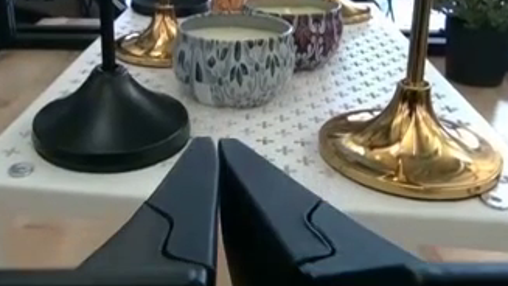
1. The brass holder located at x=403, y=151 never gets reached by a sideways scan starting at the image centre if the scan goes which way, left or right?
left
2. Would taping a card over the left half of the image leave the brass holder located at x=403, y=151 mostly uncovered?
yes
